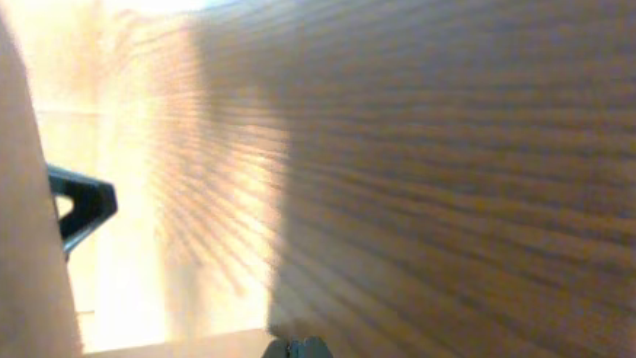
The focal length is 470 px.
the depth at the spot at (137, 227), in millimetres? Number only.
579
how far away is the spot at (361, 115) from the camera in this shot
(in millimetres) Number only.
201
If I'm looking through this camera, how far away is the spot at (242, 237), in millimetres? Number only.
303
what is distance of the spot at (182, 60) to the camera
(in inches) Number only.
16.3
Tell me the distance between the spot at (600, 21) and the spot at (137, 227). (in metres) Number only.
0.555
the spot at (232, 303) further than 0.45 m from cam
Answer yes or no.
No
